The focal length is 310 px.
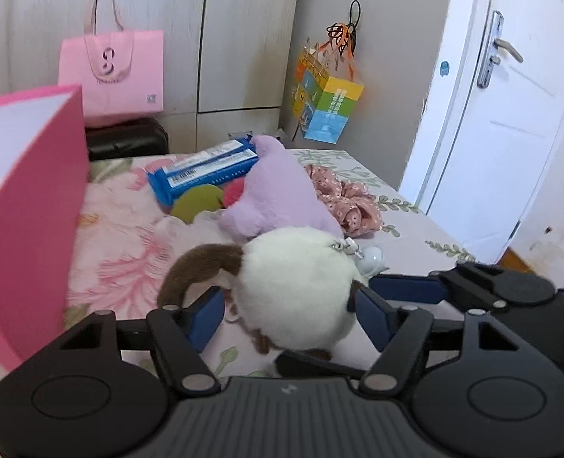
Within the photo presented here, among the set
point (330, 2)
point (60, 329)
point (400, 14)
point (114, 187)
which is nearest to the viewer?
point (60, 329)

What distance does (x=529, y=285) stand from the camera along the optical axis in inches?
5.62

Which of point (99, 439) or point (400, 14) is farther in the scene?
point (400, 14)

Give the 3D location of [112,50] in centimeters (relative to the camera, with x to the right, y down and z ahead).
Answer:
(-47.6, -49.1, 66.4)

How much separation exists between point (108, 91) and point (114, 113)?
0.219 feet

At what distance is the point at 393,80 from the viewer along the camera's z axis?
66.5 cm

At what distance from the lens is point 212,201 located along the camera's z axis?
0.252 meters

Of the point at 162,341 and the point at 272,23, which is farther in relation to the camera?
the point at 272,23

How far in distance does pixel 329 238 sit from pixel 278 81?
1080 mm

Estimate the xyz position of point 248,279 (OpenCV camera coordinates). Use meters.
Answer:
(-0.018, 0.027, 0.161)

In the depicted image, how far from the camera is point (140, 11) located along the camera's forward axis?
69.3 cm

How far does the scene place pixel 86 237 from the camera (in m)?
0.238

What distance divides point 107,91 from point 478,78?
973 millimetres

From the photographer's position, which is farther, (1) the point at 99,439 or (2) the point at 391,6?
(2) the point at 391,6

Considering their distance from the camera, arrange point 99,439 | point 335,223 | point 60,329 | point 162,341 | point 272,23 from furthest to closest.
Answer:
1. point 272,23
2. point 335,223
3. point 60,329
4. point 162,341
5. point 99,439

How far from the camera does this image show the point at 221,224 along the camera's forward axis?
0.620 feet

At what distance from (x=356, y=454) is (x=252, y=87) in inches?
46.09

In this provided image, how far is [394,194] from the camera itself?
1.270 ft

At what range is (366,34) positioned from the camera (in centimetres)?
70.4

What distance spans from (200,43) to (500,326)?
1.064 metres

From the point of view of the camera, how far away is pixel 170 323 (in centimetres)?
8.9

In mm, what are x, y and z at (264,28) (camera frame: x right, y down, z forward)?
(-66, -705, 934)

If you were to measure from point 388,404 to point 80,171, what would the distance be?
33.6cm
